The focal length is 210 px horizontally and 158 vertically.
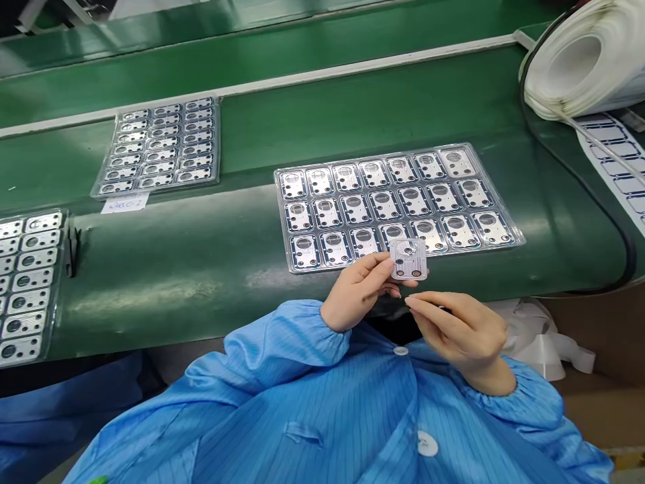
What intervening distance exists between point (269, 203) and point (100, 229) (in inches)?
11.76

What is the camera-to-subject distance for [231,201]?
36.0cm

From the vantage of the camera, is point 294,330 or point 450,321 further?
point 294,330

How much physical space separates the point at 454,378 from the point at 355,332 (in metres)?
0.137

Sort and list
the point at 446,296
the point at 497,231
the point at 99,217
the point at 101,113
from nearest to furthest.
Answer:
the point at 446,296, the point at 497,231, the point at 99,217, the point at 101,113

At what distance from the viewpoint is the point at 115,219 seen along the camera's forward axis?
36.4 centimetres

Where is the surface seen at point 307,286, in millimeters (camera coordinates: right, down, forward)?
(-22, 84, 302)

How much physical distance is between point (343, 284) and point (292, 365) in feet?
0.440

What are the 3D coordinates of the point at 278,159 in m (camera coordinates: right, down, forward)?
(-0.081, -0.200, 0.391)

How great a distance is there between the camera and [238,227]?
1.112ft

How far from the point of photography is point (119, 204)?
1.231ft

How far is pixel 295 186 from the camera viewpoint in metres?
0.348

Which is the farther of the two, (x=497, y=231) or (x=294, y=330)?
(x=497, y=231)

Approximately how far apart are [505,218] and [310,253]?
285mm

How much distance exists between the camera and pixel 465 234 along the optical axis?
0.302 m

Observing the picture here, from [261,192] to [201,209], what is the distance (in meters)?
0.107

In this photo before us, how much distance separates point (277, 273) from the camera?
1.023ft

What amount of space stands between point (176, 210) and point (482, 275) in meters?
0.493

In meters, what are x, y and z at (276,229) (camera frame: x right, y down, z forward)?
(-0.072, -0.027, 0.335)

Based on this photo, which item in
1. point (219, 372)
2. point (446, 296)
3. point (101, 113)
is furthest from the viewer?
point (101, 113)

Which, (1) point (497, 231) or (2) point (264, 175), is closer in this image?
(1) point (497, 231)

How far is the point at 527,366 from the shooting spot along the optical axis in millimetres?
256

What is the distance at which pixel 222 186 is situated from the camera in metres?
0.374
